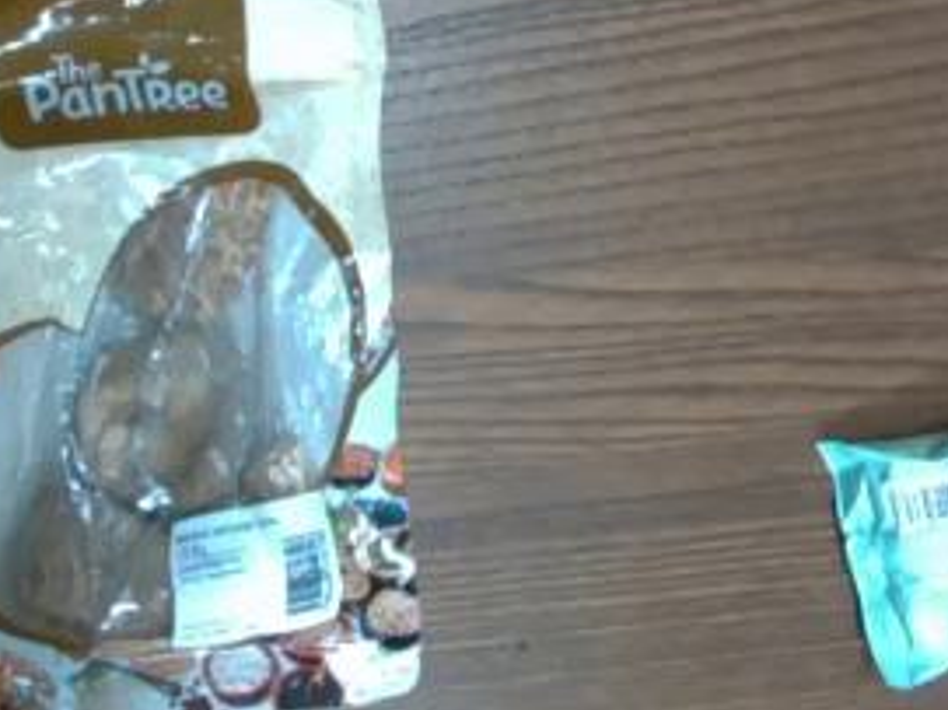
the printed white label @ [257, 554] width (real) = 46 mm.
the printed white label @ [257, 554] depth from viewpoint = 314 mm.
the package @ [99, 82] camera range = 296 mm.
